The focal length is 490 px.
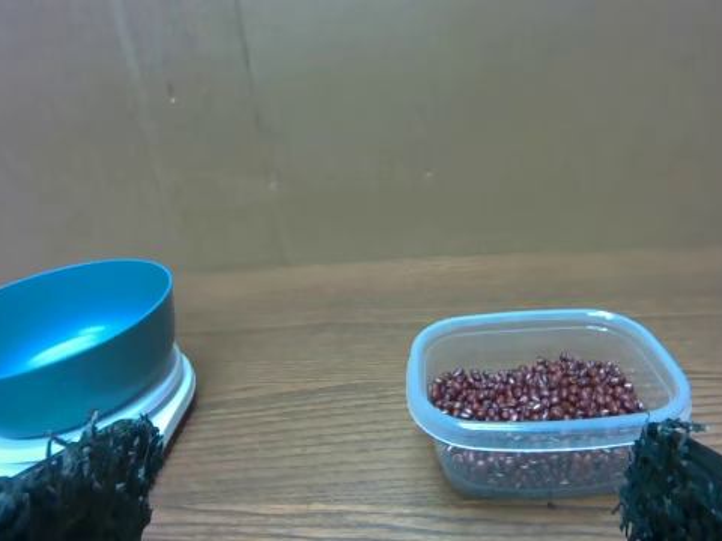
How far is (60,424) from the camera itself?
330mm

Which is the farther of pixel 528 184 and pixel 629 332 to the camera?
pixel 528 184

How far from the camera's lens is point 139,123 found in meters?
0.601

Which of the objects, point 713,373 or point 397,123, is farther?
point 397,123

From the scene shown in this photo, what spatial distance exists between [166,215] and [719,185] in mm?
688

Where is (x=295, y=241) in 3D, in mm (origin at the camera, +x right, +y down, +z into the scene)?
(-84, -38, 645)

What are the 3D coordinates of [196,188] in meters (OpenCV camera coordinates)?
(-0.205, -0.103, 0.629)

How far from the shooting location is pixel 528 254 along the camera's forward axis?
60.4 cm

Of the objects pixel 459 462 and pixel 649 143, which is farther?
pixel 649 143

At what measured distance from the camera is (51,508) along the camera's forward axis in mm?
70

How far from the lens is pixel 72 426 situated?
1.100 feet

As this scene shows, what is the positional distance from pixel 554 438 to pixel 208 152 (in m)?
0.514

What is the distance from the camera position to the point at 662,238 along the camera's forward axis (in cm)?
58.6

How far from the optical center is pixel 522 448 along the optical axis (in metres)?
0.246

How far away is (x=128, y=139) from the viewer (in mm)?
611

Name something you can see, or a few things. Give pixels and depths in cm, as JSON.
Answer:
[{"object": "tub", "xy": [542, 319], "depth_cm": 34.0}, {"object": "beans", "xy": [531, 392], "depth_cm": 30.8}]

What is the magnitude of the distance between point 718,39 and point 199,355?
626 millimetres

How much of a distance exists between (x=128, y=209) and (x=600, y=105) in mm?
592
